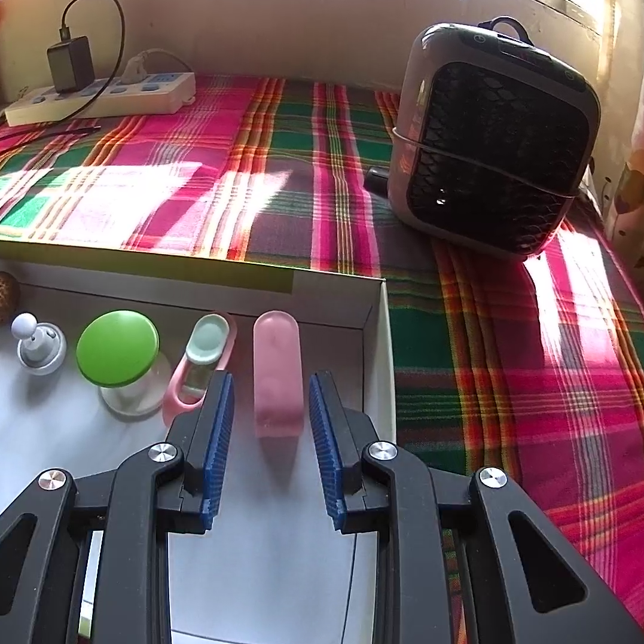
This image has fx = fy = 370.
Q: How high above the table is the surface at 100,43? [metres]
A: about 0.065 m
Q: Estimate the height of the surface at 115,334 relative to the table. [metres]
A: about 0.032 m
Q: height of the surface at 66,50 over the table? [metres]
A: about 0.081 m
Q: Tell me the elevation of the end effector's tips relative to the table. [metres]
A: about 0.022 m
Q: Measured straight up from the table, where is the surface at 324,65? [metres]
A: about 0.024 m
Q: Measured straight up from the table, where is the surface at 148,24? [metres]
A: about 0.082 m
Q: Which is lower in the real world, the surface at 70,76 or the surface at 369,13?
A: the surface at 70,76
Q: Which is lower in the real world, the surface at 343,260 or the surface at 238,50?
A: the surface at 343,260
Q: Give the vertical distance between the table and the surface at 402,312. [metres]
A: about 0.000 m
